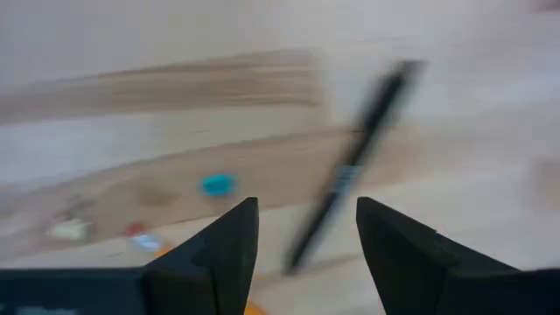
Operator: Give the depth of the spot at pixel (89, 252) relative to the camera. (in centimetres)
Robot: Somewhere near 17.5 cm.
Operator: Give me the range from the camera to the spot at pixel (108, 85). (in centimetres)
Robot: Maybe 14.4 cm.
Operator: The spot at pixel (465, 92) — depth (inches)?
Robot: That's 6.8 in.
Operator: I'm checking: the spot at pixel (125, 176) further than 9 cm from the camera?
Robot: yes
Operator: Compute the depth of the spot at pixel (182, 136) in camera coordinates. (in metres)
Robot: It's roughly 0.158 m from the lens.
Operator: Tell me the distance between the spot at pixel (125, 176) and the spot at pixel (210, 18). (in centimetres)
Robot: It's about 9.9 cm.
